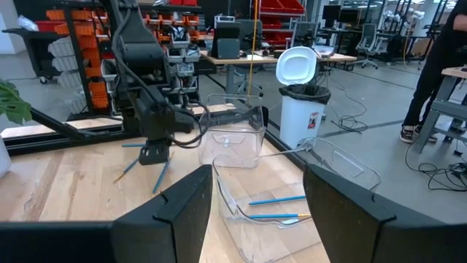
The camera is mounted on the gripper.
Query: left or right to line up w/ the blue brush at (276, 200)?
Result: Right, I think.
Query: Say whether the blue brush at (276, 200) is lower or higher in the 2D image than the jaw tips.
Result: In the 2D image, the blue brush at (276, 200) appears lower than the jaw tips.
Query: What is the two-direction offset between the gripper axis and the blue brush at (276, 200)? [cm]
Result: It's 7.3 cm right and 24.2 cm down.
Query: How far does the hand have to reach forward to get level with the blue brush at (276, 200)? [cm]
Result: The blue brush at (276, 200) is 30.5 cm ahead.
